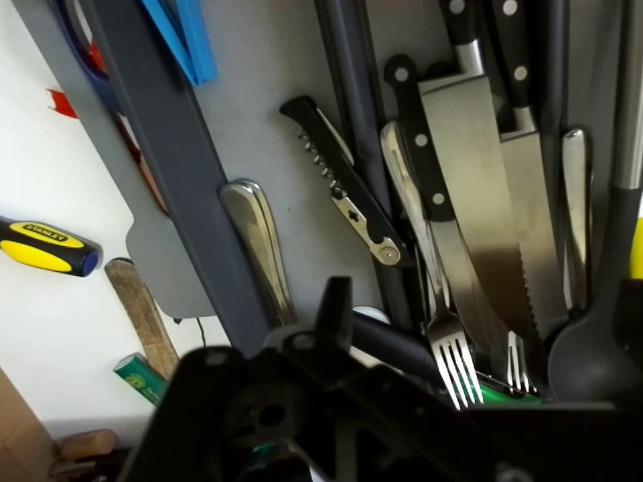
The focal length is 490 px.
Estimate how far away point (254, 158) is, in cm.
31.1
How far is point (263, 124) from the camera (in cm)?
29.8
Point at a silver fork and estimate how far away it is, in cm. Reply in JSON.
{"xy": [456, 355], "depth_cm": 35.6}
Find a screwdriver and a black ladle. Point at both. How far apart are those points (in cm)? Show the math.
Screwdriver: pixel (33, 242), depth ~ 34.1 cm
Black ladle: pixel (592, 355), depth ~ 35.2 cm
Offset across the image ~ 40.1 cm
Depth offset = 35.2 - 34.1 = 1.1 cm
Distance = sqrt(offset across the image**2 + depth offset**2) = sqrt(40.1**2 + 1.1**2) = 40.1 cm
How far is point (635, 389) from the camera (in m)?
0.344
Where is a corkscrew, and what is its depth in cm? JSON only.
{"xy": [351, 188], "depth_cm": 30.5}
